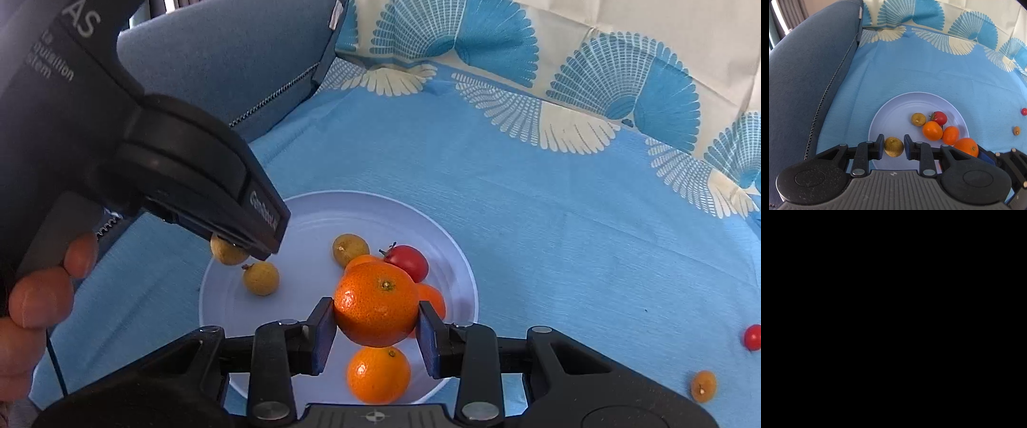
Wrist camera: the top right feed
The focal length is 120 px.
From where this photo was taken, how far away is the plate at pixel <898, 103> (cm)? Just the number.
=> 24.4
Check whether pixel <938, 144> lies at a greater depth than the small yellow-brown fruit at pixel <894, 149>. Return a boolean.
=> true
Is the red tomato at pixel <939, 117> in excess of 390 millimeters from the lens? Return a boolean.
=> false
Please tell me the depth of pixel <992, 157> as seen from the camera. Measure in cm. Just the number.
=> 10.3
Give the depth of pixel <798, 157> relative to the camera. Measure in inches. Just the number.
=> 5.8
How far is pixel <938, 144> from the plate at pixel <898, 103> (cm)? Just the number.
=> 11.7
